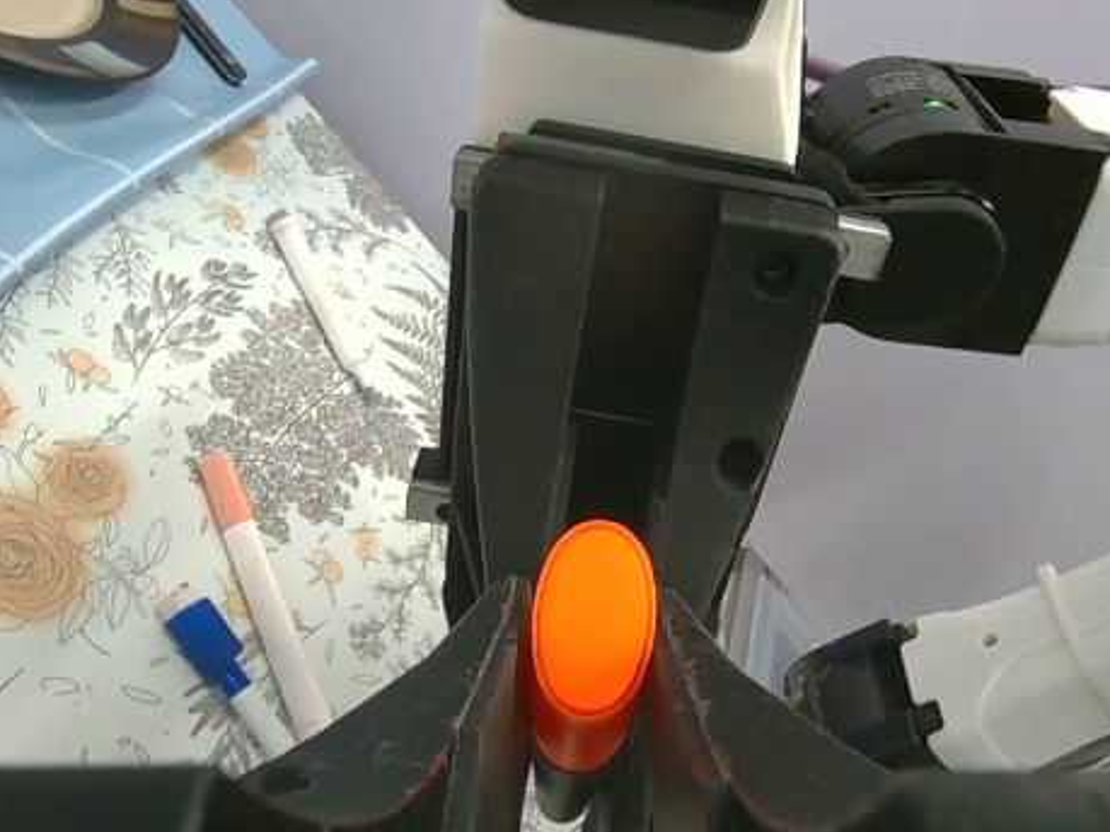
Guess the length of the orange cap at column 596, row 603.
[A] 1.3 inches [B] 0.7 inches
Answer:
[A]
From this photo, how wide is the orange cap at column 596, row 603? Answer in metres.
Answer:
0.015 metres
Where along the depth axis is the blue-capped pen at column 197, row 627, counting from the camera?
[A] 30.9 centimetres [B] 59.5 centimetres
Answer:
[A]
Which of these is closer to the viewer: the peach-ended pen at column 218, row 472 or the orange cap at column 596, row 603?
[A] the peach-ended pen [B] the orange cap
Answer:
[B]
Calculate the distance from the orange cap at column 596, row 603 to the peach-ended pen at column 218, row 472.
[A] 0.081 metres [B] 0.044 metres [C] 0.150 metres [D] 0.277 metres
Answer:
[D]
